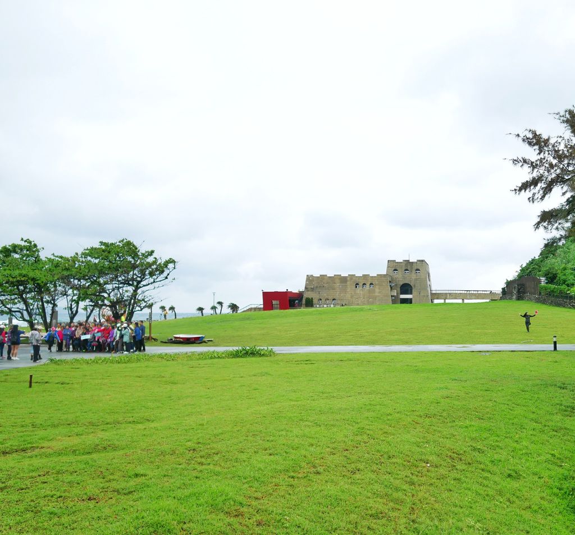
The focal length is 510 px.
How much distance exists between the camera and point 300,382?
1495 cm

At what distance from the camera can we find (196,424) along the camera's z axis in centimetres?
1005

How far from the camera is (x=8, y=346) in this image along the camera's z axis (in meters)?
24.7

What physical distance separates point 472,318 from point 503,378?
30.2 meters

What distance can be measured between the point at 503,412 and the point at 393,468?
4.82 metres

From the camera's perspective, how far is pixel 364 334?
116 feet

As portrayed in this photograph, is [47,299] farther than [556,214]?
Yes

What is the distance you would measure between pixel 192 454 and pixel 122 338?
21424 mm

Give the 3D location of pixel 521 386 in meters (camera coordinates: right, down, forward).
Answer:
(6.61, 3.36, 14.30)

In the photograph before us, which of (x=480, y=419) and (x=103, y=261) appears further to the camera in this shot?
(x=103, y=261)

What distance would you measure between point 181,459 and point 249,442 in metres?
1.31

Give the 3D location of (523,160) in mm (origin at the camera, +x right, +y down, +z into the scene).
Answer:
(8439, -3813, 18125)

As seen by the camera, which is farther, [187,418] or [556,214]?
[556,214]

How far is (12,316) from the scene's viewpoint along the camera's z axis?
132ft

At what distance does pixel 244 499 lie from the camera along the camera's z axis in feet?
23.0

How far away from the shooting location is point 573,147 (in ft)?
57.5

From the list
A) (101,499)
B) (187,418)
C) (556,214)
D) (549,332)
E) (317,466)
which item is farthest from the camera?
(549,332)

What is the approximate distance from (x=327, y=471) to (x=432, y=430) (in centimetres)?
316

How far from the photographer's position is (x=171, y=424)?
10.1 m

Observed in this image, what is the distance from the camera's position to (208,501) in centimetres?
688

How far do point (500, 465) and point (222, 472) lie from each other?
5.10 m

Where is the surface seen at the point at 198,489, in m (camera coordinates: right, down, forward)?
(-1.26, 3.14, 7.16)

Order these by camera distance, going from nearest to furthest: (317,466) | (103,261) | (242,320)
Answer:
(317,466) < (103,261) < (242,320)
